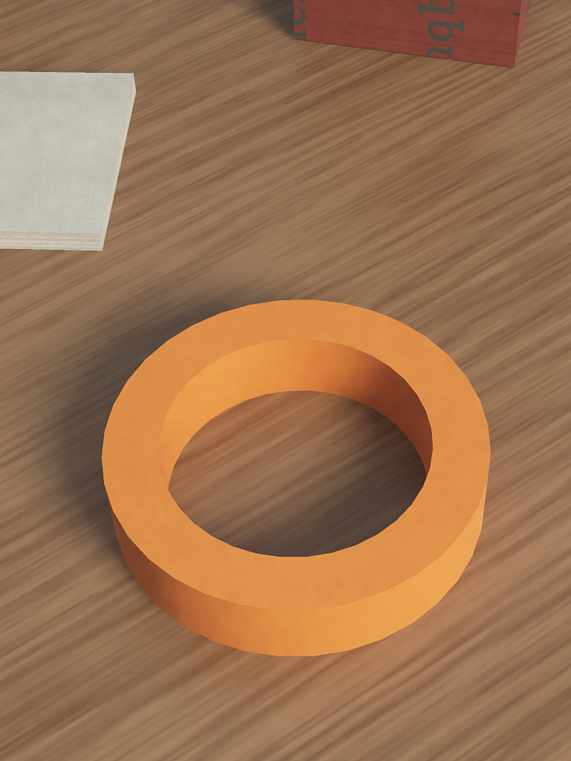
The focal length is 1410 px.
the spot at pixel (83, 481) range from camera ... 41 cm.
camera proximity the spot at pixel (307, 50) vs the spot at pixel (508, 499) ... The spot at pixel (508, 499).
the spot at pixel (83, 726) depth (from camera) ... 36 cm.
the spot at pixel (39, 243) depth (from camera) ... 48 cm.
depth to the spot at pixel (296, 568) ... 36 cm.
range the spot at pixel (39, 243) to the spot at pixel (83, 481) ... 10 cm.
